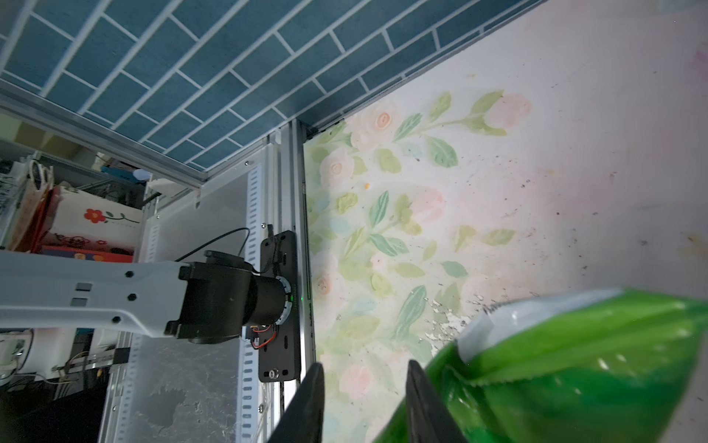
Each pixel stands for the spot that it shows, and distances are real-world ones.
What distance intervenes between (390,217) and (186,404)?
0.454 metres

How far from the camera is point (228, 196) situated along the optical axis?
0.518 m

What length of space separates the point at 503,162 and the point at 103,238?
3.006ft

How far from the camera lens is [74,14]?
0.284m

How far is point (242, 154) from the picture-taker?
52.6cm

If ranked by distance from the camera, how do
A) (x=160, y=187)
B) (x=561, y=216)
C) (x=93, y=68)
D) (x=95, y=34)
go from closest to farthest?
(x=561, y=216) → (x=95, y=34) → (x=93, y=68) → (x=160, y=187)

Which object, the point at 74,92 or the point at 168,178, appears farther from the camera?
the point at 168,178

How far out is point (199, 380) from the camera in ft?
1.380

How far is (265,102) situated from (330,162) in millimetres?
156

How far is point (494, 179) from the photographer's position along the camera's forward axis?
0.904ft

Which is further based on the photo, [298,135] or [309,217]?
[298,135]

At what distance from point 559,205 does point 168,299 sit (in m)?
0.372

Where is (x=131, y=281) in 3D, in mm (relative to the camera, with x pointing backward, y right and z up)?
(-203, -185, -39)

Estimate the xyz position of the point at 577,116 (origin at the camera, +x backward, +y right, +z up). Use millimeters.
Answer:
(-254, 225, 108)

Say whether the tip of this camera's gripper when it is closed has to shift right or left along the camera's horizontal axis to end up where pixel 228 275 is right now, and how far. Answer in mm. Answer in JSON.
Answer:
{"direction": "left", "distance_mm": 135}

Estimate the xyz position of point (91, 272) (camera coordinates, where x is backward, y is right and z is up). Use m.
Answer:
(-0.188, -0.201, -0.030)

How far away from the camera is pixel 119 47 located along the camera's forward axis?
0.319 m

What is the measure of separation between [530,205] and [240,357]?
1.441 feet

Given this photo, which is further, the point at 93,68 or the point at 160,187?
the point at 160,187

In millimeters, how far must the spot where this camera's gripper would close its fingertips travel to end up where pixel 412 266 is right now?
210

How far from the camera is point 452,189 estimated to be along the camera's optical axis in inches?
11.62

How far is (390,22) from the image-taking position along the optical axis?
0.336 m

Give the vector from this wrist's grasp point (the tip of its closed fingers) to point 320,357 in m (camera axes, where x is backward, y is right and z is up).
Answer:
(-0.229, -0.049, -0.104)

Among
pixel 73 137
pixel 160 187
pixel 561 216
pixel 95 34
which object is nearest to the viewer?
pixel 561 216

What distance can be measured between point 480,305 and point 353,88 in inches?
14.25

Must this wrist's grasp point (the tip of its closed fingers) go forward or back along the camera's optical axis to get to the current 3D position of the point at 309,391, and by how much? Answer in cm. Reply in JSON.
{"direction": "back", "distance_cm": 1.8}

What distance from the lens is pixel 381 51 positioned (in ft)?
1.211
